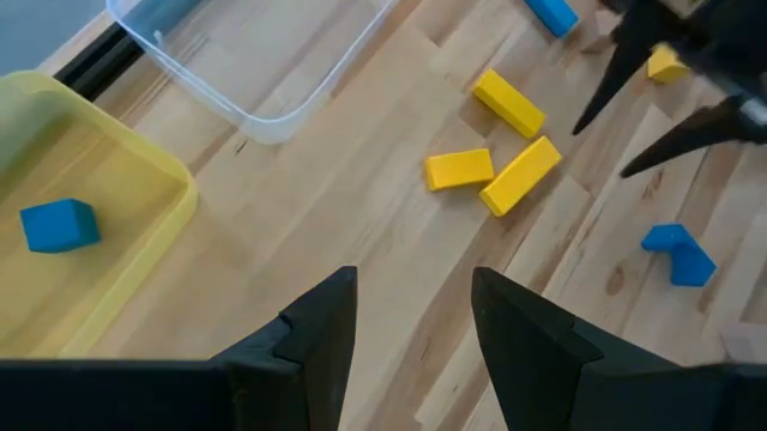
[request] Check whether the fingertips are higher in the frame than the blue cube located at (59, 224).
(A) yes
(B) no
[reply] B
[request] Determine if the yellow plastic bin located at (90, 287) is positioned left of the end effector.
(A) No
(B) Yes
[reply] B
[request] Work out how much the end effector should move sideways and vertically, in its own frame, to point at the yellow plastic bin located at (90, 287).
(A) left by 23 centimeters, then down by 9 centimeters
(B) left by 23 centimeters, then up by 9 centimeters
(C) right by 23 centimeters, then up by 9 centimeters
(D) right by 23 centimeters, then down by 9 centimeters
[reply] A
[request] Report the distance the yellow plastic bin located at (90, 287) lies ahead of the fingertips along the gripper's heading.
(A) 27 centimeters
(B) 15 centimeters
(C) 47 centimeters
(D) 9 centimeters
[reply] B
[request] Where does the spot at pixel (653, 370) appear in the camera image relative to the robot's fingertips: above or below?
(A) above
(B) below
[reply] B
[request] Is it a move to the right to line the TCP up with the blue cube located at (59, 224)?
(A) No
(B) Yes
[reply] A
